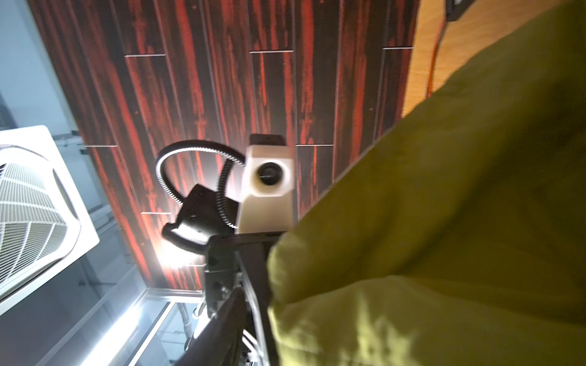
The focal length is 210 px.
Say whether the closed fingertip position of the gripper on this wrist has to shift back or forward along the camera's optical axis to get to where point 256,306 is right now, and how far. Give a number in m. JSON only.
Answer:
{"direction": "forward", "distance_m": 0.023}

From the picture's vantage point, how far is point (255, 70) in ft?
1.784

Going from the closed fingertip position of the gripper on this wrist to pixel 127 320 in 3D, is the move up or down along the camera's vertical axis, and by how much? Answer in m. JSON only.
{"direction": "down", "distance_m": 0.427}

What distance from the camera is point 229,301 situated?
84 mm

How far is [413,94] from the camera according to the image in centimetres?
43.4

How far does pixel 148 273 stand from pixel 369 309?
1.064m

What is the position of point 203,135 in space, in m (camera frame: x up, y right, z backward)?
(0.129, -0.289, -0.617)

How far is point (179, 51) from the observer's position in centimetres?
53.7

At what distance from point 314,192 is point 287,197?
1.659 ft

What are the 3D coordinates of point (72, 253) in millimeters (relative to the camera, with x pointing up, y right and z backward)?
(-548, -1824, -1645)

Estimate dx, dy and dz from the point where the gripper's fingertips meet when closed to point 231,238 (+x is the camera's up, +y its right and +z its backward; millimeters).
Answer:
(5, -55, -76)

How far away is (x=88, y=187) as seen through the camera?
203.0cm

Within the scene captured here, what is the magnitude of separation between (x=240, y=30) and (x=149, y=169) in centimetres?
49.7

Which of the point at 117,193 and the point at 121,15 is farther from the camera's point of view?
the point at 117,193

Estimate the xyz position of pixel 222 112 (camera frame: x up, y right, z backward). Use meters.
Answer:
(0.185, -0.220, -0.590)

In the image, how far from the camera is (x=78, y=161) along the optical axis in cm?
194.0

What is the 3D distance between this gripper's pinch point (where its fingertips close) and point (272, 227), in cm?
9.1

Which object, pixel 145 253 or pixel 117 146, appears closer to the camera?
pixel 117 146

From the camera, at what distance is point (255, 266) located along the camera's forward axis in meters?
0.143

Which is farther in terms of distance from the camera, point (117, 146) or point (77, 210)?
point (77, 210)

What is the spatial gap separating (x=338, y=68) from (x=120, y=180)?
78.0cm

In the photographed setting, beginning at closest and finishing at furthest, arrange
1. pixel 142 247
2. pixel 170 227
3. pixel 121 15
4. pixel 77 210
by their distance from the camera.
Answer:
pixel 170 227
pixel 121 15
pixel 142 247
pixel 77 210

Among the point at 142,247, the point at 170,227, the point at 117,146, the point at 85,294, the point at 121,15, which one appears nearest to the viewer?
the point at 170,227

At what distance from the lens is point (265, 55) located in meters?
0.529

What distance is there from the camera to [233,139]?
0.617 meters

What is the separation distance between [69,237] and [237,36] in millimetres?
2129

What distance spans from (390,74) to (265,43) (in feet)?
1.079
